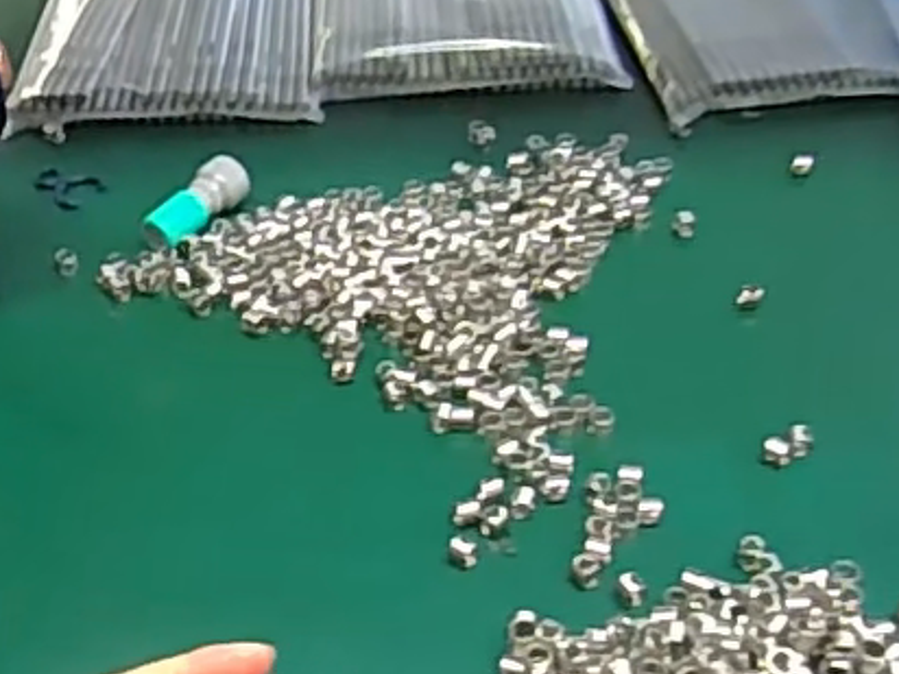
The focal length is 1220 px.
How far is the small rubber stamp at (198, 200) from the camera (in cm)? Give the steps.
Opposite edges: (158, 242), (243, 164)
Real size ≈ 5.9 cm
Apparent size = sqrt((243 - 158)^2 + (242 - 164)^2) = 115 px
Distance = focal length * real size / apparent size = 1220 * 5.9 / 115 = 62.6 cm
